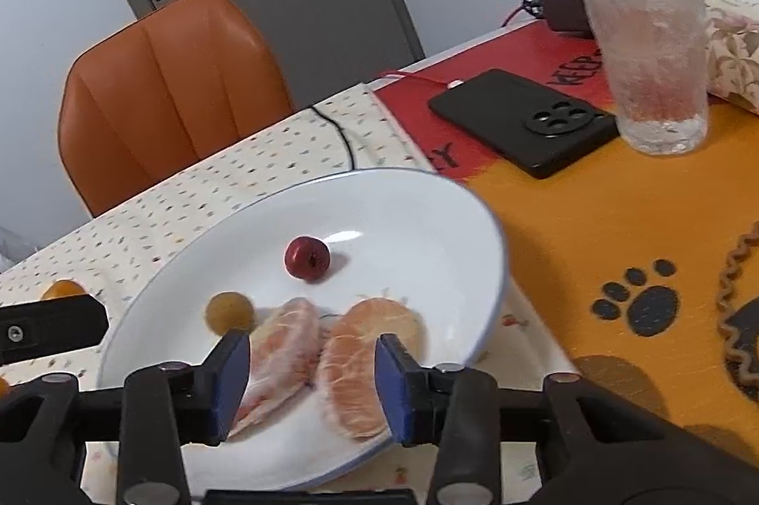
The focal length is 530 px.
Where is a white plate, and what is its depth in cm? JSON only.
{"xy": [415, 239], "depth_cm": 27.5}
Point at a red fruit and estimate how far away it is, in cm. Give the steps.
Location: (308, 258)
Endpoints: (286, 251), (328, 266)
Span in the image = sqrt((328 - 286)**2 + (266 - 251)**2) = 45 px
True span ~ 2.5 cm
Distance = focal length * true span / span in the image = 530 * 2.5 / 45 = 29.4 cm
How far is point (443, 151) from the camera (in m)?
0.384
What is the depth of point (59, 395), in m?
0.081
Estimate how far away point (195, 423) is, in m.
0.093
